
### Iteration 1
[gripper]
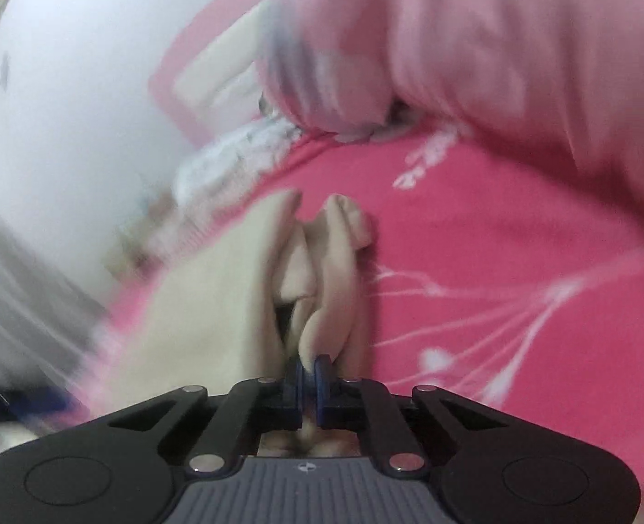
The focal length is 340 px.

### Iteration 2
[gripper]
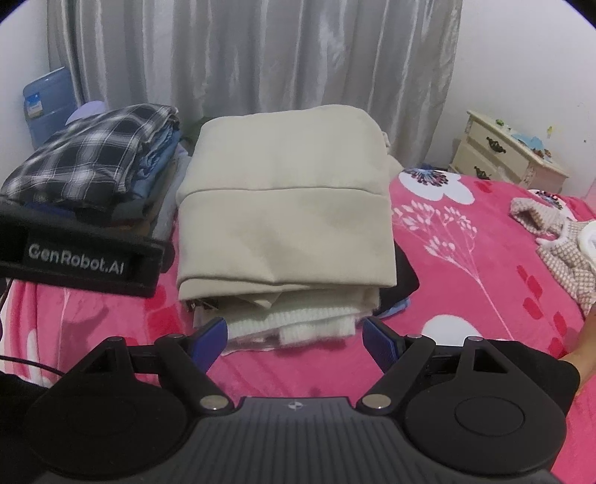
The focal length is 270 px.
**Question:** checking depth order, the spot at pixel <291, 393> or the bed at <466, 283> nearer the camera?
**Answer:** It's the spot at pixel <291, 393>.

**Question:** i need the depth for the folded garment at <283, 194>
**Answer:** The depth is 9.6 inches.

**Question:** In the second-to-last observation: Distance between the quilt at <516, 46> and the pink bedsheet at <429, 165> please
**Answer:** It's about 6.9 inches.

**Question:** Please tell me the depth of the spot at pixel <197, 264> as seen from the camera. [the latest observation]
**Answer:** Roughly 8.6 inches.

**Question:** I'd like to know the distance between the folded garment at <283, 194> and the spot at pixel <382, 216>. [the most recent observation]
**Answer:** Around 3.6 inches.

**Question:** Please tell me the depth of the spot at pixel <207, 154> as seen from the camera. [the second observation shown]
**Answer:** About 10.9 inches from the camera.

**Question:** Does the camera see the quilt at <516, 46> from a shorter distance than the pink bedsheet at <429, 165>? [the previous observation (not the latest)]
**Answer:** yes

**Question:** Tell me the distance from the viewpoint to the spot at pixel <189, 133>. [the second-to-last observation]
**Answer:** Around 55.2 inches.

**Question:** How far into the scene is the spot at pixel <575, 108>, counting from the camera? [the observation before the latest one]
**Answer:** The camera is 3.7 inches from the spot at pixel <575, 108>.

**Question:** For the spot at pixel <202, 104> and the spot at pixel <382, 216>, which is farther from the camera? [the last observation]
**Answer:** I'd go with the spot at pixel <202, 104>.

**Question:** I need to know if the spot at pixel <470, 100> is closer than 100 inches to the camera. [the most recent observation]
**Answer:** yes

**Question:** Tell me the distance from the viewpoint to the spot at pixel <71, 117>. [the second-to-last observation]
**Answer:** Depth: 49.1 inches.

